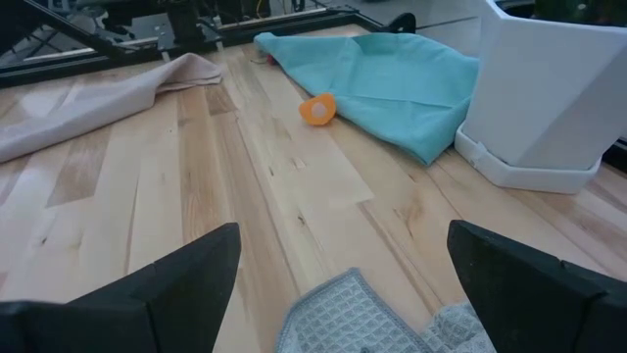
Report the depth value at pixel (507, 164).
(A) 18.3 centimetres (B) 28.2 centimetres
(B) 28.2 centimetres

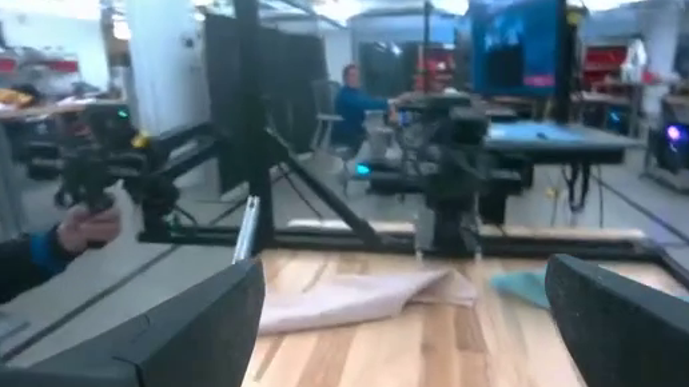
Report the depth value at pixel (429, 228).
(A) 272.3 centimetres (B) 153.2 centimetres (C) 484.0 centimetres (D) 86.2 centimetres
(D) 86.2 centimetres

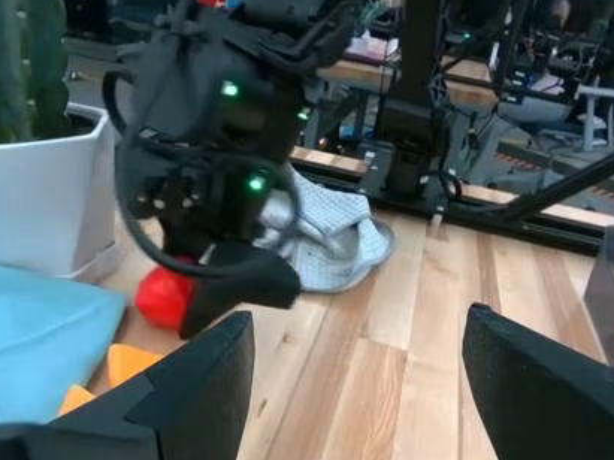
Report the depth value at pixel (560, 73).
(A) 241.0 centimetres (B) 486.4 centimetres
(A) 241.0 centimetres

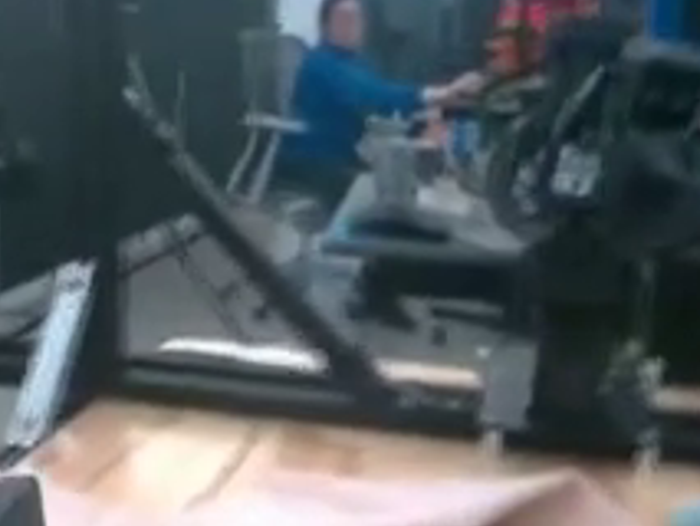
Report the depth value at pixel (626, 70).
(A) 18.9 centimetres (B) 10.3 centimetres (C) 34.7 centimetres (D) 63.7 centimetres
(D) 63.7 centimetres

